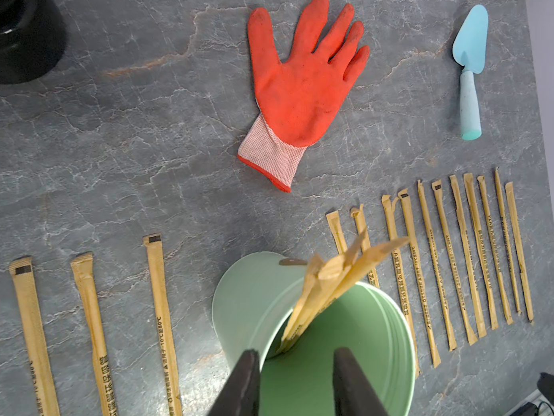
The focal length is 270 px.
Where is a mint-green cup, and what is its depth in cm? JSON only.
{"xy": [363, 324], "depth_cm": 20.7}
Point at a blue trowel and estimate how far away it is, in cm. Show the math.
Location: (469, 47)
Edge pixels: (464, 139), (472, 8)
Apparent size = sqrt((472 - 464)^2 + (139 - 8)^2) = 131 px
Physical size: about 19.3 cm
Depth = focal length * physical size / apparent size = 270 * 19.3 / 131 = 39.8 cm
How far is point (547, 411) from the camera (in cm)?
48.1
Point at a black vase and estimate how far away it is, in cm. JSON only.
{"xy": [7, 50], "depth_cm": 18.4}
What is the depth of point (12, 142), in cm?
21.4
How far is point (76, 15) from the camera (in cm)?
23.4
